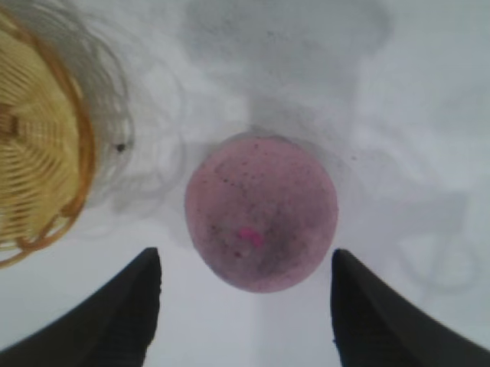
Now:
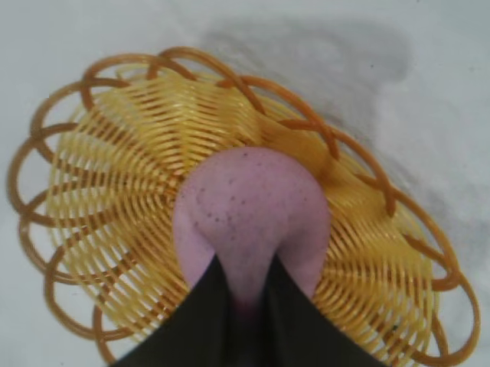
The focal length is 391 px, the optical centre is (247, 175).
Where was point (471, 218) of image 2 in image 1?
[132, 17]
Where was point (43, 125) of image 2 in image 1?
out of view
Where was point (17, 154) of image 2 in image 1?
out of view
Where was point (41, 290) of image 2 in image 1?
out of view
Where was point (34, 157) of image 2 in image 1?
out of view
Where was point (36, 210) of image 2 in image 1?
out of view
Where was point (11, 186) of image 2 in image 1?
out of view
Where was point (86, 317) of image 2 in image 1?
out of view
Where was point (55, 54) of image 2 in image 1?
out of view
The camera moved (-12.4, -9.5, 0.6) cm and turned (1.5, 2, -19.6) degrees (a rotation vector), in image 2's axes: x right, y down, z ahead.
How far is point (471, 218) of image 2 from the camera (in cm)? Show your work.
Match in image 1: (132, 17)
Lens distortion: small
Without the rotation = (132, 17) rotated by (-1.5, -2, 19.6) degrees = (177, -4)
Parallax in x = 177 - 471 = -294 px
Pixels from centre = 177 - 247 = -70 px
Depth = (focal length · move right - pixels from centre · move ahead) / parallax = (391 · (-12.4) - (-70) · 0.6) / (-294) = (-4848.4 - (-42)) / (-294) = -4806.4 / (-294) = 16.3 cm
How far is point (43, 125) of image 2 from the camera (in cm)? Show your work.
Match in image 1: out of view, so can't triangulate
Estimated depth ≈ 17.8 cm
